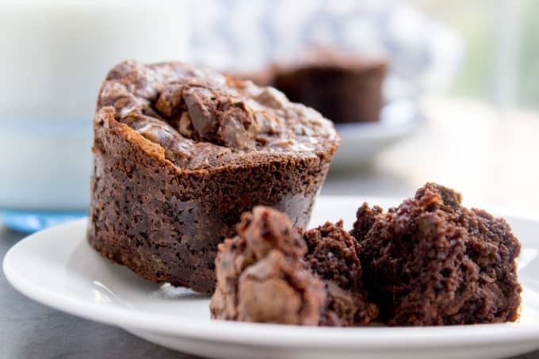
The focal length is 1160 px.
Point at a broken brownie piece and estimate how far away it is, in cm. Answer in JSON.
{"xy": [438, 261], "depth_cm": 29.7}
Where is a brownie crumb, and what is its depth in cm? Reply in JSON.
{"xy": [289, 275], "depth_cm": 26.7}
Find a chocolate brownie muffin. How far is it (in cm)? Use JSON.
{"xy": [195, 166], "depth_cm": 32.7}
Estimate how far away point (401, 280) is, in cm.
30.2
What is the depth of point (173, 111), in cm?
34.4
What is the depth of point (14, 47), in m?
0.42
